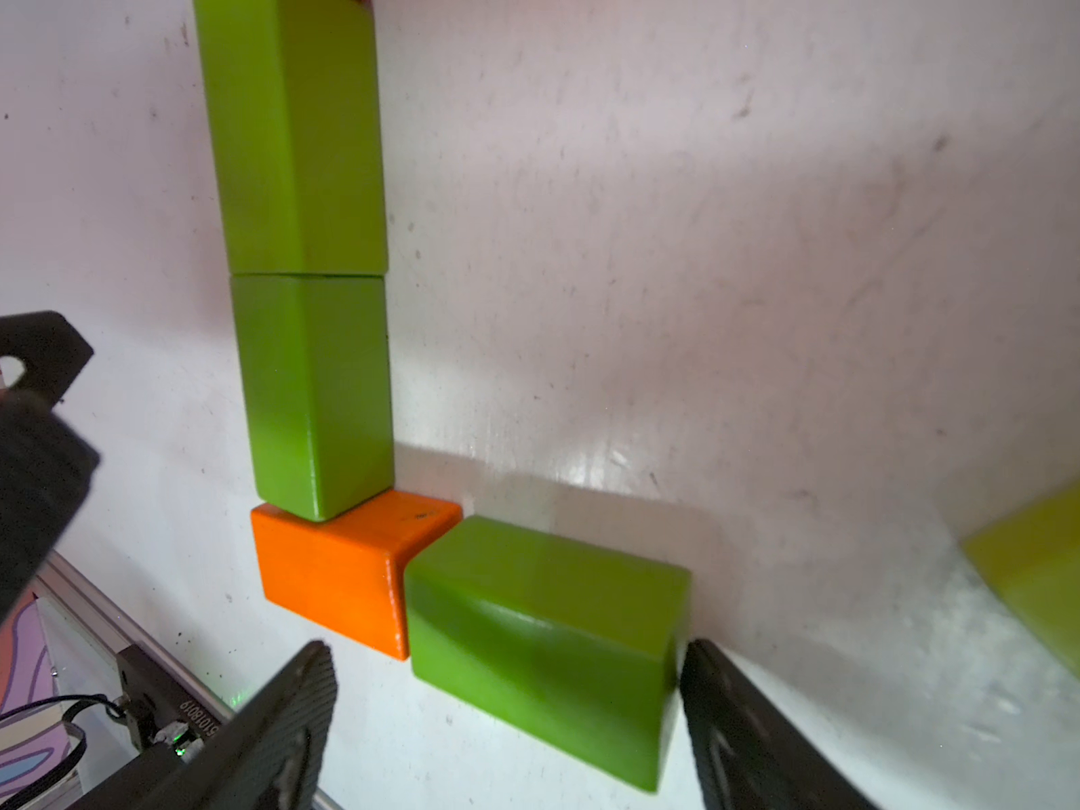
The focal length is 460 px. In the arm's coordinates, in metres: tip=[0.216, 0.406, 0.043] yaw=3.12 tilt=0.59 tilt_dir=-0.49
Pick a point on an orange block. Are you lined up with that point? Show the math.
Orange block: pixel (334, 571)
Where the gripper would land: (524, 658)
Gap right in the image: about -0.060 m
Gap up in the image: about 0.001 m
Image right, in the arm's axes = (cos(yaw), sin(yaw)) = (cos(3.12), sin(3.12)) = (-1.000, 0.022)
Image up, in the arm's axes = (-sin(yaw), cos(yaw)) = (-0.022, -1.000)
Move = gap right * image right + gap up * image up = -0.060 * (-1.000, 0.022) + 0.001 * (-0.022, -1.000) = (0.060, -0.002) m
Target = tip + move = (0.216, 0.406) + (0.060, -0.002) = (0.276, 0.404) m
Distance to move = sqrt(0.060^2 + (-0.002)^2) = 0.060 m
Lined up (within 0.02 m)? 0.060 >= 0.02, so no
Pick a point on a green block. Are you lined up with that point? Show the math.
Green block: pixel (538, 633)
Where the gripper would land: (524, 658)
Gap right in the image: about 0.004 m
Gap up in the image: about 0.007 m
Image right, in the arm's axes = (cos(yaw), sin(yaw)) = (cos(3.12), sin(3.12)) = (-1.000, 0.022)
Image up, in the arm's axes = (-sin(yaw), cos(yaw)) = (-0.022, -1.000)
Move = gap right * image right + gap up * image up = 0.004 * (-1.000, 0.022) + 0.007 * (-0.022, -1.000) = (-0.004, -0.007) m
Target = tip + move = (0.216, 0.406) + (-0.004, -0.007) = (0.212, 0.399) m
Distance to move = sqrt((-0.004)^2 + (-0.007)^2) = 0.008 m
Lined up (within 0.02 m)? 0.008 < 0.02, so yes
